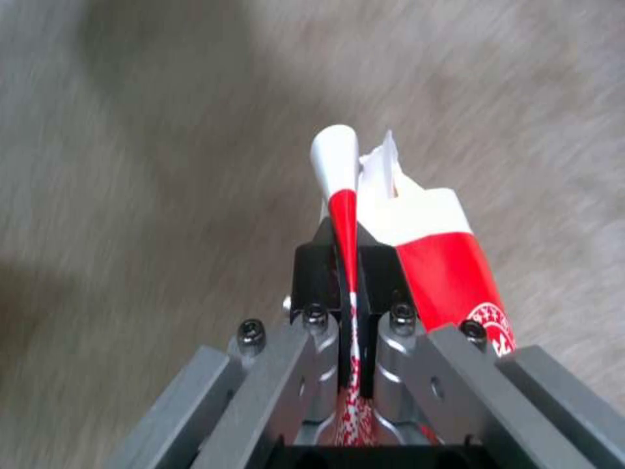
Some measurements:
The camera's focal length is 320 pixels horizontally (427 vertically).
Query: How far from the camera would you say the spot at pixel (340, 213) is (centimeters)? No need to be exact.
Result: 13cm
